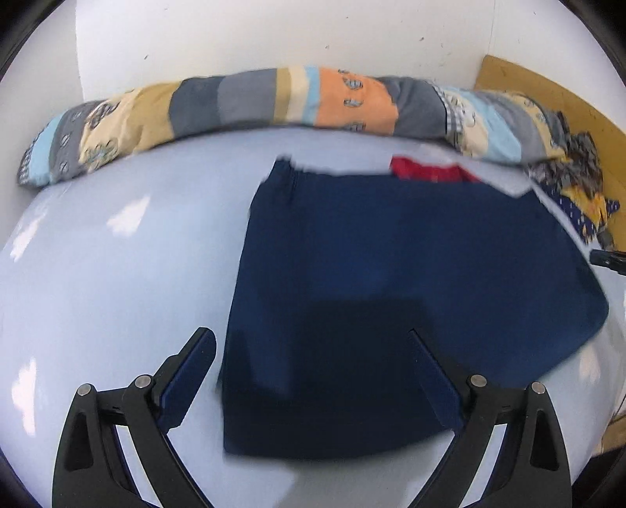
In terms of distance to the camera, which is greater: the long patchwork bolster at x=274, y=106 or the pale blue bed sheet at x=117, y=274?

That would be the long patchwork bolster.

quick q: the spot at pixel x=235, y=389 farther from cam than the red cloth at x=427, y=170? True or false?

False

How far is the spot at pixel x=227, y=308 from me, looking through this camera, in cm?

Approximately 20.0 centimetres.

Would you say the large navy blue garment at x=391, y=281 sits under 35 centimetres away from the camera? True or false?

True

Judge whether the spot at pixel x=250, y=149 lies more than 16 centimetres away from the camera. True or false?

True

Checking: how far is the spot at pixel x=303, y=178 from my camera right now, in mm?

The camera is 275 millimetres from the spot at pixel x=303, y=178.

